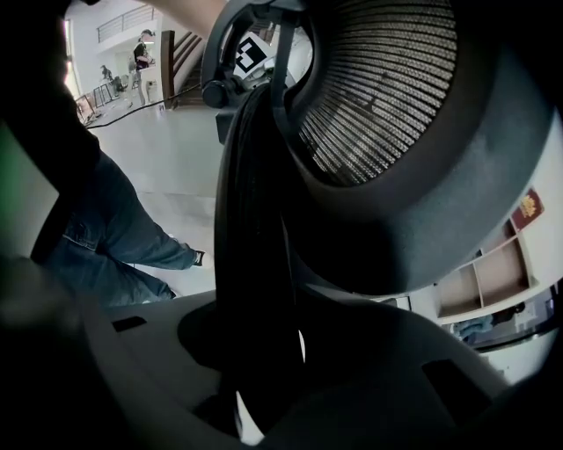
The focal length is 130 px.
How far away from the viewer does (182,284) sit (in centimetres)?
79.1

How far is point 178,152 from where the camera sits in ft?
2.424

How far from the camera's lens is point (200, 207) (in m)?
1.000

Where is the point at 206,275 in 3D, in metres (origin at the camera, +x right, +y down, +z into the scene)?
(-0.538, 0.404, 0.874)

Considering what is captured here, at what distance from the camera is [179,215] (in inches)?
40.71

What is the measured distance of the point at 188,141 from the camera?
2.348ft

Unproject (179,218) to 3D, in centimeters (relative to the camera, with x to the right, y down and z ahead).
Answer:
(-88.3, -2.3, 101.6)

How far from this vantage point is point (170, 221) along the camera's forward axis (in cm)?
99.1

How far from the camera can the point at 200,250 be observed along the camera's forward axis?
94.7 cm

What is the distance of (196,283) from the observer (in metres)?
0.825

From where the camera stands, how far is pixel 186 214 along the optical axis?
1034 mm

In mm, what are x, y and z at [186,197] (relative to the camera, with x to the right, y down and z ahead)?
(-720, -183, 902)
